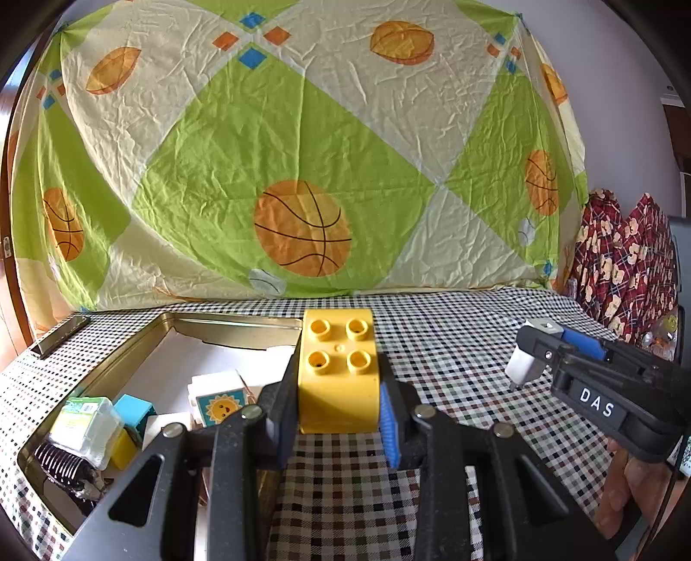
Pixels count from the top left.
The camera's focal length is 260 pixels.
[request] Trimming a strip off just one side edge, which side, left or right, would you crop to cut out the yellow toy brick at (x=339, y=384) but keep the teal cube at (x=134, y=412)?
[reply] Right.
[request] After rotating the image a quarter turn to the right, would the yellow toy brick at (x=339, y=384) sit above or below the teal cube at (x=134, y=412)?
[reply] Below.
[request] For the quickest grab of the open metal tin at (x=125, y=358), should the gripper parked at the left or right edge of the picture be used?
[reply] Left.
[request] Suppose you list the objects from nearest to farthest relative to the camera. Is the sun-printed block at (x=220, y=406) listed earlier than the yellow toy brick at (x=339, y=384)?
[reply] No.
